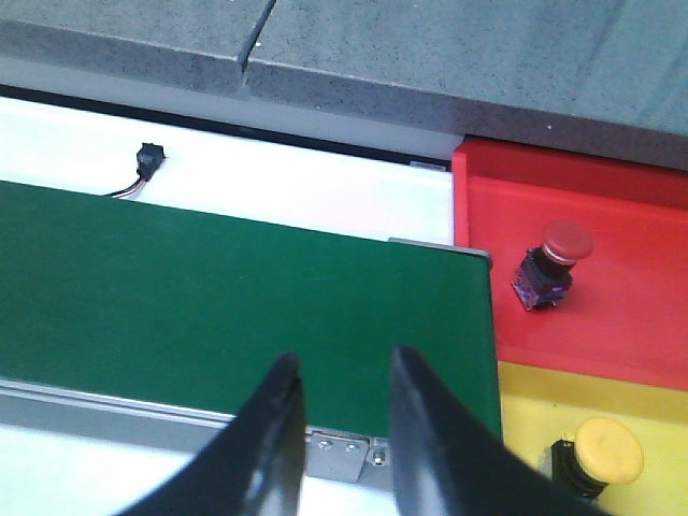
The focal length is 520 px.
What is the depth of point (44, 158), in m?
0.50
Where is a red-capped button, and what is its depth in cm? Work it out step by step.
Location: (567, 241)
Edges: (543, 241), (592, 241)
Span in the image = 592 - 543 = 49 px
Physical span ≈ 3.5 cm
Distance = focal length × physical span / span in the image = 520 × 3.5 / 49 = 37.1 cm
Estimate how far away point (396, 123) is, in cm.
50.2
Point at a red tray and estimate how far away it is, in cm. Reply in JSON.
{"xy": [619, 325], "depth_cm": 43.3}
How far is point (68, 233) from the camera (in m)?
0.36
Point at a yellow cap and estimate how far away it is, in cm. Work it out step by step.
Location: (607, 450)
Edges: (575, 450), (642, 450)
Span in the image = 642 - 575 = 67 px
Physical span ≈ 3.7 cm
Distance = focal length × physical span / span in the image = 520 × 3.7 / 67 = 28.7 cm
